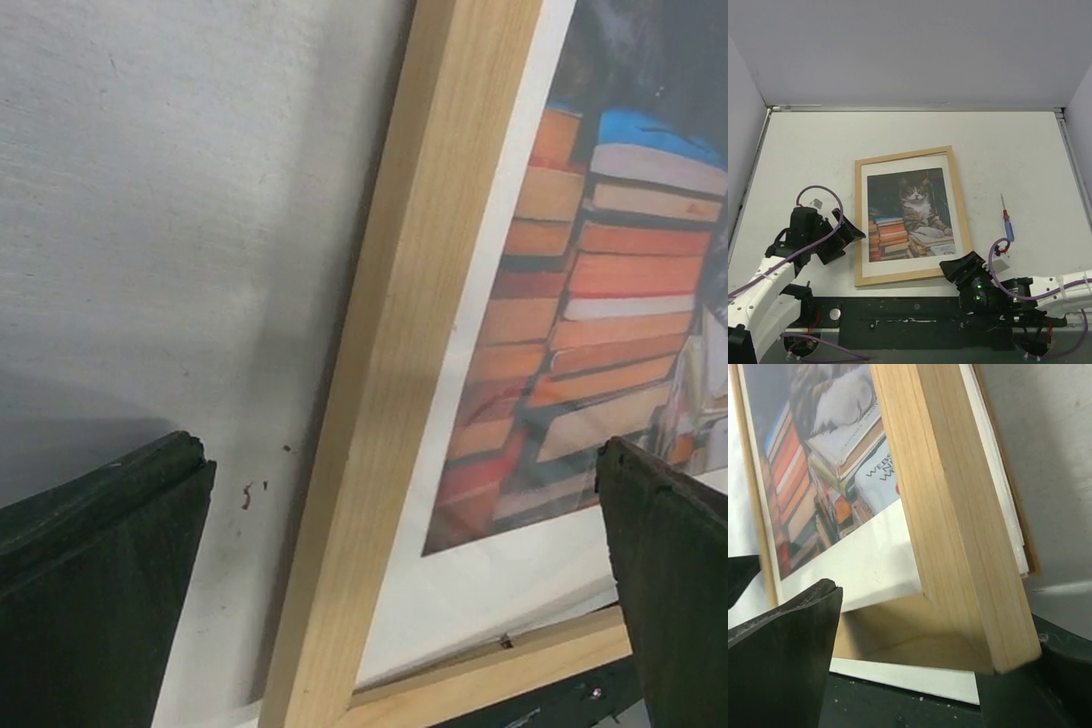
Still short of the moulding at column 419, row 304 after the jaws advance 1 cm straight ahead?
[1] Yes [2] No
=> 1
How far laterally do the gripper fingers have to travel to be aligned with the moulding at column 419, row 304?
=> Right: 0.4 cm.
